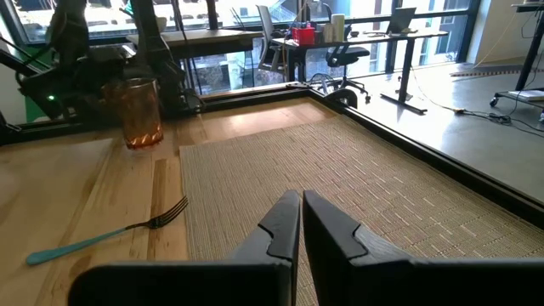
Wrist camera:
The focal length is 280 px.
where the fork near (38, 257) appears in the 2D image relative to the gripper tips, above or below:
below
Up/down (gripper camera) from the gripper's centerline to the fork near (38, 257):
down
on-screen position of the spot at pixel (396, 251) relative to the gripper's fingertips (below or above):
below
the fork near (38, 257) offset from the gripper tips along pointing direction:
14.0 cm
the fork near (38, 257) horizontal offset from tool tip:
left by 26.5 cm
